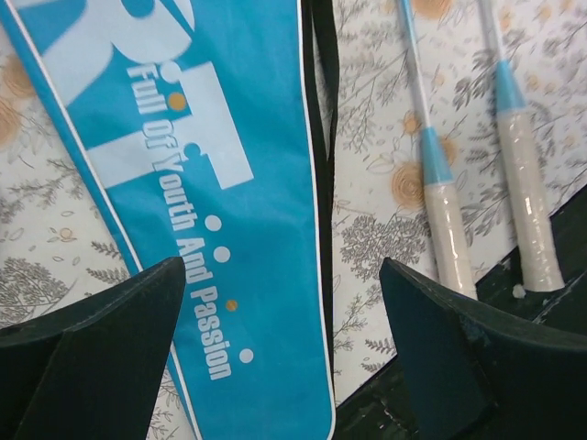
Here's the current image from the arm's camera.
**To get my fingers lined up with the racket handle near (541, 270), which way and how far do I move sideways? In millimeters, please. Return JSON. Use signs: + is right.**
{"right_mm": 224}

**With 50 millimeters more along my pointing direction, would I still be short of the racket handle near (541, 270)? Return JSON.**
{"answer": true}

